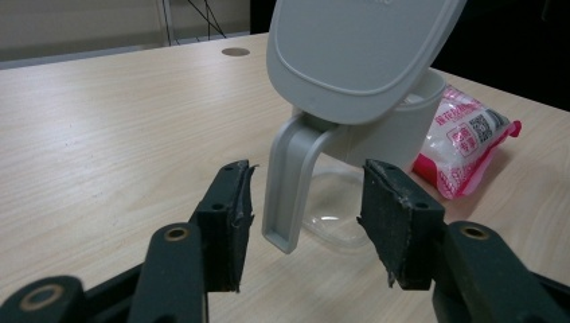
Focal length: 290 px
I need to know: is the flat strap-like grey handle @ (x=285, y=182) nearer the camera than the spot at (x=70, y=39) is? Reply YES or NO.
YES
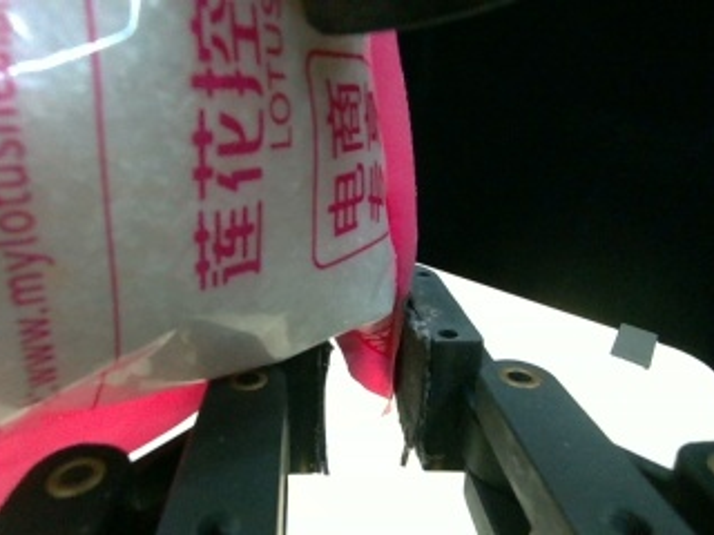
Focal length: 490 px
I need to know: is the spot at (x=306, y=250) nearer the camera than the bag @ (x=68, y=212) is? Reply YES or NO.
NO
